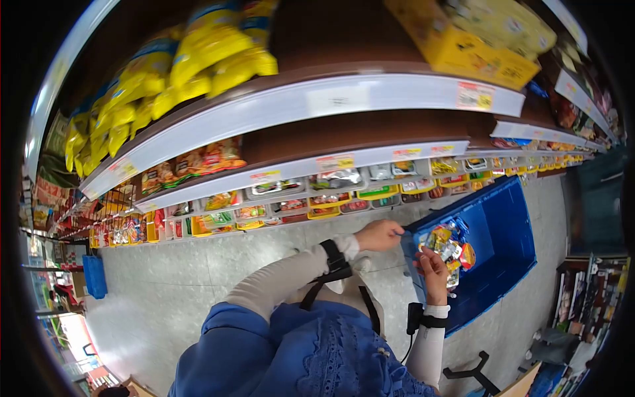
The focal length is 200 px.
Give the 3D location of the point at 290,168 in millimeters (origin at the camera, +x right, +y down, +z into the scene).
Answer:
(-69, -70, 381)

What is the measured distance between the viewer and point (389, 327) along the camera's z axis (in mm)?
1189

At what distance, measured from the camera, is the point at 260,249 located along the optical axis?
1331 mm

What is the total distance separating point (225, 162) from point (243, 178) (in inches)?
2.19

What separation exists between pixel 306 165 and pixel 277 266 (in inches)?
7.58

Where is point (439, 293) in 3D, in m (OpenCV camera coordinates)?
(0.243, 0.189, 0.357)

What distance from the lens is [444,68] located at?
0.16m

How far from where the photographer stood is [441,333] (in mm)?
322

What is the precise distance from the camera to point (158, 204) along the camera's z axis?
0.40 metres

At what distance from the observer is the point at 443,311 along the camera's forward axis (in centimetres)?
33.9

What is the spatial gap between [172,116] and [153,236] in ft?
5.01

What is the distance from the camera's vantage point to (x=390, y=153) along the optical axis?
38.1cm

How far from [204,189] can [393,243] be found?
1.384 ft

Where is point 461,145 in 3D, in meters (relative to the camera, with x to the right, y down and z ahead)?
(0.308, -0.135, 0.374)

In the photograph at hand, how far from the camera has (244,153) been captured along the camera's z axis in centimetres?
38.5

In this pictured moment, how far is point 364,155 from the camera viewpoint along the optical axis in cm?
38.4
